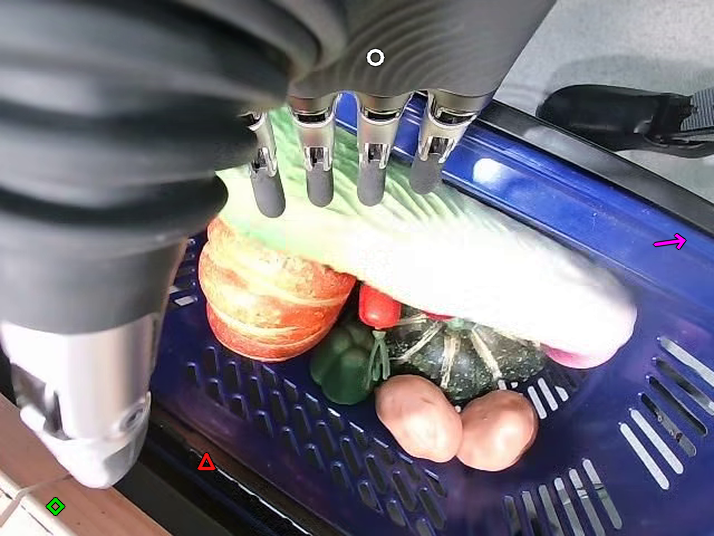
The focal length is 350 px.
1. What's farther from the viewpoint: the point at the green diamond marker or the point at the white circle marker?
The point at the green diamond marker.
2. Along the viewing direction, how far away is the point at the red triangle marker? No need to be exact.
Around 26cm.
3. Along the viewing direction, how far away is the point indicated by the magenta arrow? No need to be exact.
Around 18cm.
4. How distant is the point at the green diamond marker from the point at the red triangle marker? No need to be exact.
Around 9cm.
